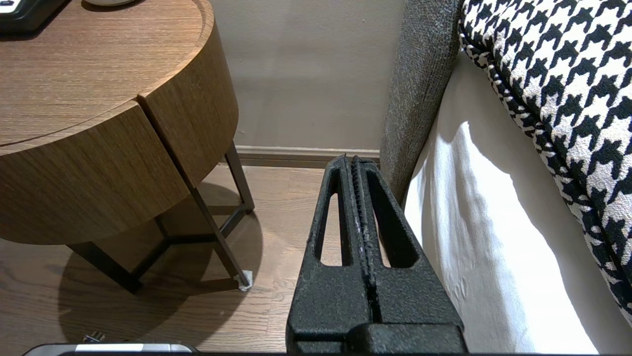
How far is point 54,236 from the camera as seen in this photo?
35.4cm

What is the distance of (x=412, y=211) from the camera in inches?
21.17
